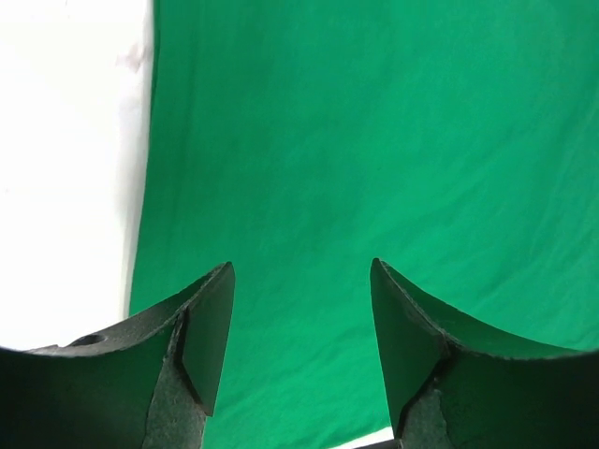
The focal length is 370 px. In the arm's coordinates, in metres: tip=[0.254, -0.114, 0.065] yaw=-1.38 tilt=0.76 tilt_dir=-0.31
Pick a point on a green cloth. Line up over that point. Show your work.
Green cloth: pixel (331, 135)
Going straight down, the gripper lands at: (258, 239)
Offset right in the picture: about 0.043 m
Offset up in the picture: about 0.055 m
Picture right, in the arm's axes = (cos(yaw), sin(yaw)) = (cos(-1.38), sin(-1.38)) = (0.190, -0.982)
Picture up, in the arm's axes = (-sin(yaw), cos(yaw)) = (0.982, 0.190)
Move = offset right * picture right + offset up * picture up = 0.043 * (0.190, -0.982) + 0.055 * (0.982, 0.190) = (0.062, -0.032) m
Goal = tip + move = (0.254, -0.114) + (0.062, -0.032) = (0.316, -0.146) m
Distance to move = sqrt(0.062^2 + (-0.032)^2) = 0.070 m
Lined up to begin with (within 0.02 m)? 0.070 >= 0.02, so no
